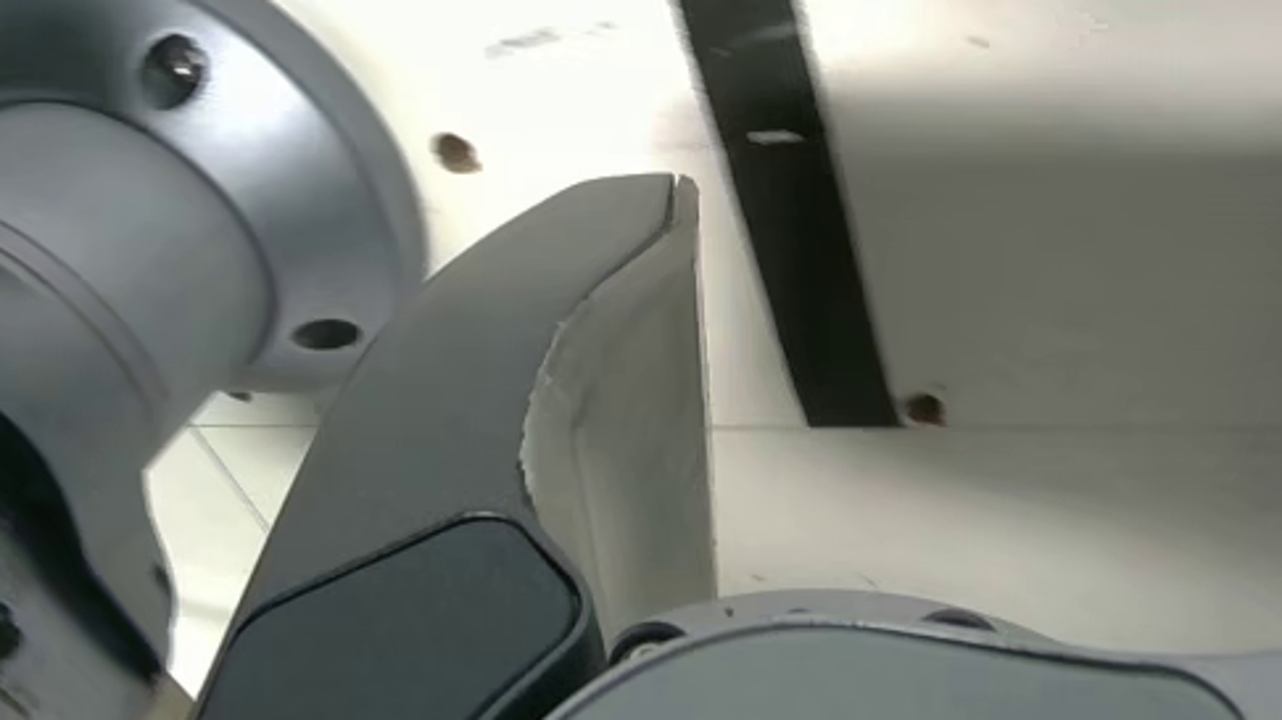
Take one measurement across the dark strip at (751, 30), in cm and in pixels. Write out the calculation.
Physical span ≈ 1.9 cm
Edges: (689, 50), (797, 16)
Span in pixels = √((797 − 689)² + (50 − 16)²) = 113 px
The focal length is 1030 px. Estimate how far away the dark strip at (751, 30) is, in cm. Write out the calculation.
Distance from the camera = focal length × physical span / span in pixels = 1030 × 1.9 / 113 = 17.3 cm
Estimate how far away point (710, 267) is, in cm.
19.7
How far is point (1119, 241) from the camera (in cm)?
16.9
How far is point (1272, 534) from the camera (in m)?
0.20
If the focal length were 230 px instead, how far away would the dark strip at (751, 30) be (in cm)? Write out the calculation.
Distance from the camera = focal length × physical span / span in pixels = 230 × 1.9 / 113 = 3.9 cm
